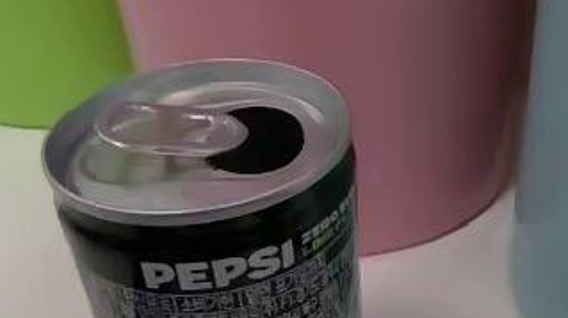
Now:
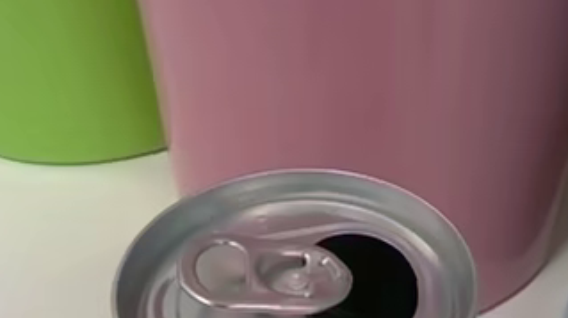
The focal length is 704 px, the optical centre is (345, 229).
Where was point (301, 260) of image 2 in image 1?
[206, 121]
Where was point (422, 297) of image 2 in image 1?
[307, 143]
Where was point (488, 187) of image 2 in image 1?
[427, 113]
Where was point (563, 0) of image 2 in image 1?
out of view
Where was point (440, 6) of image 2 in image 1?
out of view
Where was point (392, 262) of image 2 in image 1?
[287, 123]
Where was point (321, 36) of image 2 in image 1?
out of view
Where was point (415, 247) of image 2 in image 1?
[304, 111]
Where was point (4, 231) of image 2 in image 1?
out of view
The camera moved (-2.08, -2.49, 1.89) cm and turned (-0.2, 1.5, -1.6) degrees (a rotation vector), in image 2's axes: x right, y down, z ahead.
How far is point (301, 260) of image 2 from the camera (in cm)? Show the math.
In image 1: (206, 121)
Lens distortion: small
Without the rotation = (206, 121) rotated by (0.2, -1.5, 1.6) degrees = (190, 114)
Disparity in y = 114 − 260 = -146 px
Pixels from centre = 114 − 229 = -115 px
Depth = (focal length × move down − pixels from centre × move ahead) / disparity = (704 × (-2.49) − (-115) × 1.89) / (-146) = (-1752.96 − (-217.35)) / (-146) = -1535.61 / (-146) = 10.5 cm
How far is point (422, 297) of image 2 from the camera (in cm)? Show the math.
In image 1: (307, 143)
Lens distortion: small
Without the rotation = (307, 143) rotated by (0.2, -1.5, 1.6) degrees = (291, 139)
Disparity in y = 139 − 297 = -158 px
Pixels from centre = 139 − 229 = -90 px
Depth = (focal length × move down − pixels from centre × move ahead) / disparity = (704 × (-2.49) − (-90) × 1.89) / (-158) = (-1752.96 − (-170.1)) / (-158) = -1582.86 / (-158) = 10.0 cm
